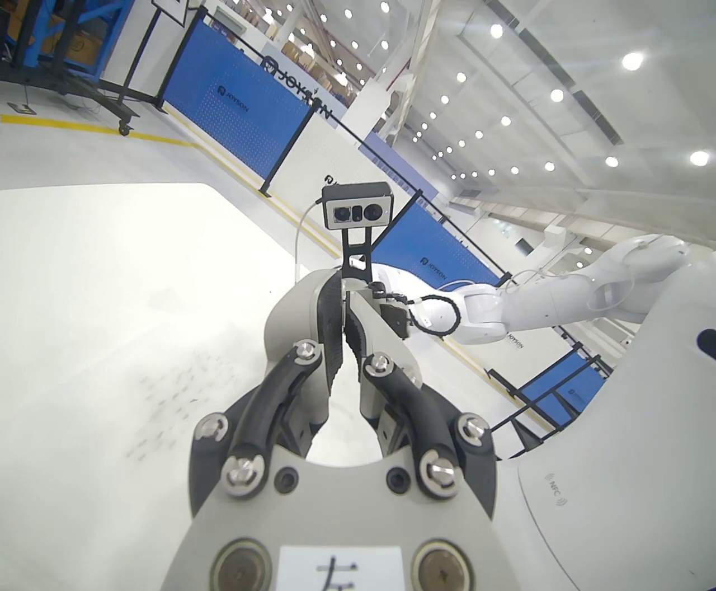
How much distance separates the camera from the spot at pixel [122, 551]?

16.9 centimeters

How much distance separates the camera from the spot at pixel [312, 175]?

323.3 centimeters

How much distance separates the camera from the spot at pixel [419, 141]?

621.6 centimeters

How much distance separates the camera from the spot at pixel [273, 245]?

72.3 centimeters

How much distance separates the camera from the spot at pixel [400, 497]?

5.6 centimeters

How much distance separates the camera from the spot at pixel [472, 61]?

433.6 centimeters

